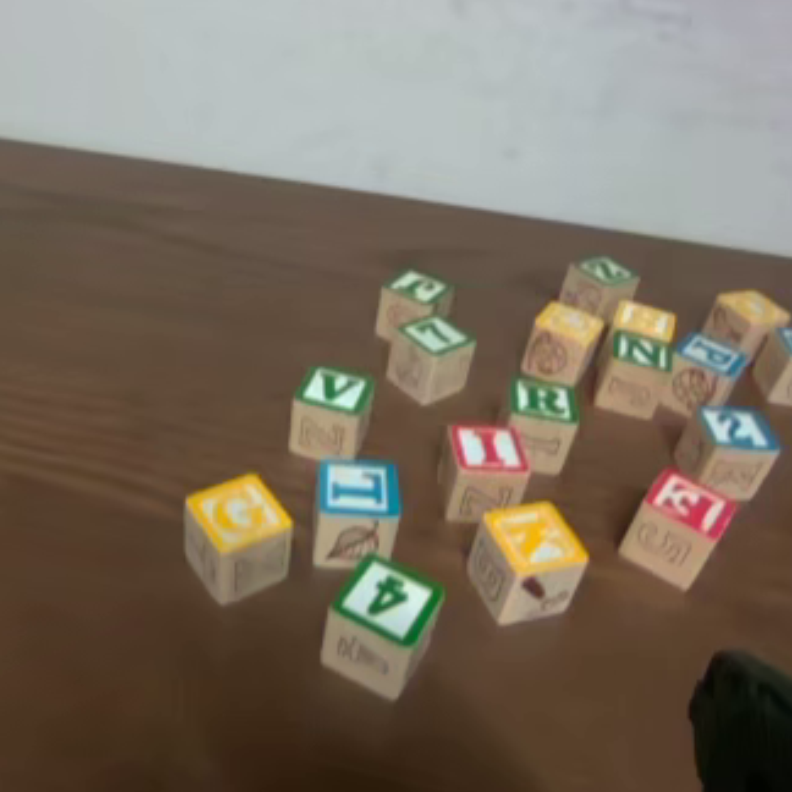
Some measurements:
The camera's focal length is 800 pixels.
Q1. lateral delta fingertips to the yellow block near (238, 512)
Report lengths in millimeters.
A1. Left: 24 mm

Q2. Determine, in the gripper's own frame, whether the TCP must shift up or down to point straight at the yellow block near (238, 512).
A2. Down

